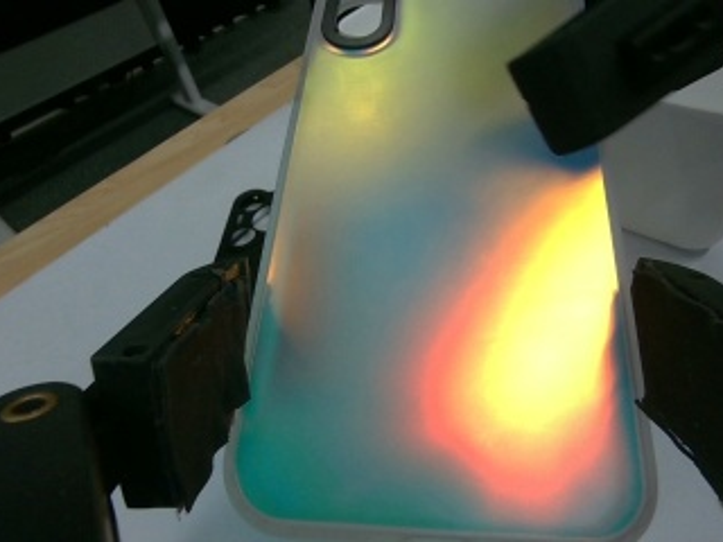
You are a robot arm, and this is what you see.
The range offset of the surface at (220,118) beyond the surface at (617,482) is 44 cm.
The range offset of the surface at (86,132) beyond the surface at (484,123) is 173 cm.
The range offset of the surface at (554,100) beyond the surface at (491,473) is 2 cm.
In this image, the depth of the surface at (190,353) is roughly 7 cm.
